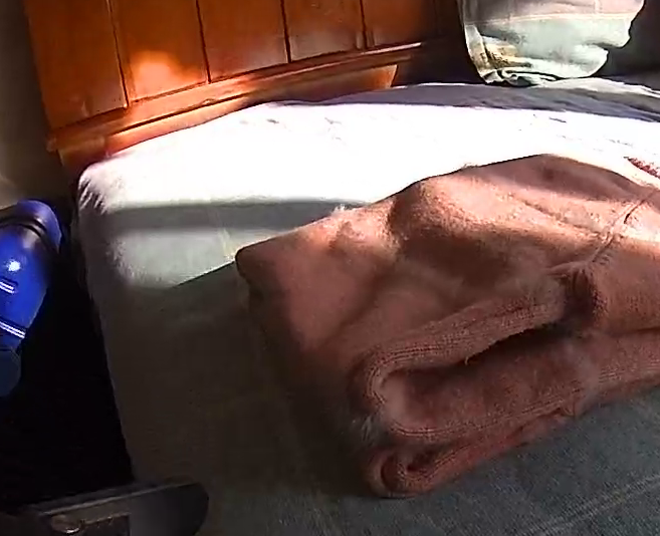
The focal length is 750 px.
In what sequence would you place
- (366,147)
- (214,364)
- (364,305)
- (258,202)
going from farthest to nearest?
(366,147)
(258,202)
(214,364)
(364,305)

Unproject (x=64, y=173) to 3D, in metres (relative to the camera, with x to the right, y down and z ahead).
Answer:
(-0.393, -0.150, 1.056)

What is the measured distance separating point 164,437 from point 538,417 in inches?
7.59

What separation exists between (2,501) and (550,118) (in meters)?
0.78

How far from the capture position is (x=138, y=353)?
1.547 feet

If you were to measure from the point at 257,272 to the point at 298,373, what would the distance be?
0.321 feet

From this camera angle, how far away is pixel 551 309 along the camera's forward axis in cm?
28.2

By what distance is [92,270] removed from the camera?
27.74 inches

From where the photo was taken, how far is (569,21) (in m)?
1.09

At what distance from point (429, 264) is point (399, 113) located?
0.58 metres

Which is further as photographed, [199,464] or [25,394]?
[25,394]

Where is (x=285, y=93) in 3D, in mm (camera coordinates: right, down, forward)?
(-74, -267, 1132)

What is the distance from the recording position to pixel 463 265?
36.0cm

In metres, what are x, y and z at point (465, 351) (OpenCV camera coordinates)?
(0.050, 0.031, 0.274)

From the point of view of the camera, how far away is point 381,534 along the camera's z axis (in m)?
0.26

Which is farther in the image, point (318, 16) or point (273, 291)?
point (318, 16)

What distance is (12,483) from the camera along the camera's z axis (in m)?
0.81

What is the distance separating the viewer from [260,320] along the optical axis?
1.401 feet

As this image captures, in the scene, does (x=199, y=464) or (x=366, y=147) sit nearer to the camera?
(x=199, y=464)

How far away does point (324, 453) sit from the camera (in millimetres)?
318

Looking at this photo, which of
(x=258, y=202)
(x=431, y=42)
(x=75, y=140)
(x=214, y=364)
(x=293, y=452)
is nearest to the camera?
(x=293, y=452)

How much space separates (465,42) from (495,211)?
0.89m

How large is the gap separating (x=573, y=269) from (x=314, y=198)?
0.36 m
